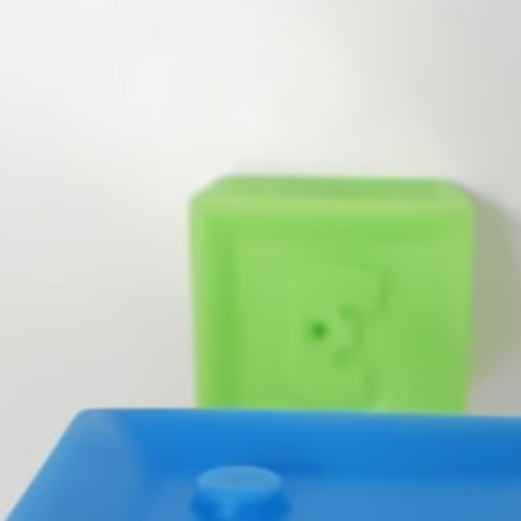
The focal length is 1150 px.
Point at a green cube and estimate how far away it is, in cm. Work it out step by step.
Position in the image: (333, 283)
Endpoints: (195, 291), (470, 296)
Size in the image = sqrt((470 - 195)**2 + (296 - 291)**2) = 275 px
Actual size ~ 5.4 cm
Distance = focal length * actual size / size in the image = 1150 * 5.4 / 275 = 22.6 cm
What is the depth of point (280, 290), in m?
0.226
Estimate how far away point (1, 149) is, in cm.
26.4
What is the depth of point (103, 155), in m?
0.264
